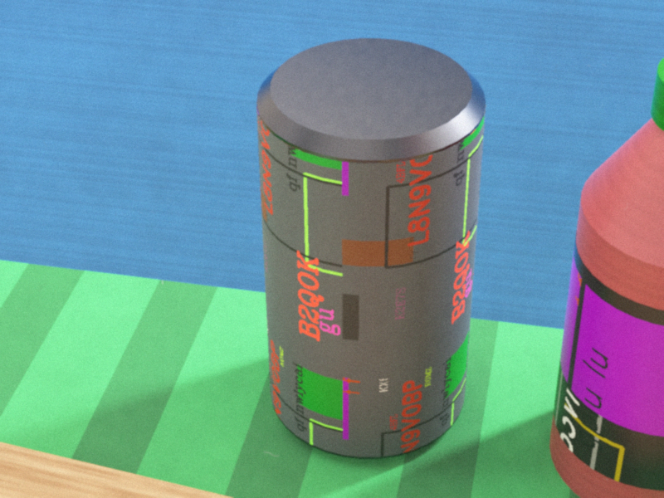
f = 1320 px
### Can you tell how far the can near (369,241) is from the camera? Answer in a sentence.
The distance from the camera to the can near (369,241) is 14.6 inches.

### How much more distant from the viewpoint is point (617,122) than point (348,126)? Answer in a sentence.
The depth of point (617,122) exceeds that of point (348,126) by 14.0 inches.

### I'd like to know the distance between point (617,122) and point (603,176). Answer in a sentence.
The actual distance between point (617,122) and point (603,176) is close to 14.2 inches.

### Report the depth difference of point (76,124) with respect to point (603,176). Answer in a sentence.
The depth of point (76,124) minus the depth of point (603,176) comes out to 16.6 inches.

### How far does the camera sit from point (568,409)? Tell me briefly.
Point (568,409) sits 16.0 inches from the camera.

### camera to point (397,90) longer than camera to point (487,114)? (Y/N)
N

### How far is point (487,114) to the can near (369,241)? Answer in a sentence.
The actual distance between point (487,114) and the can near (369,241) is close to 14.7 inches.

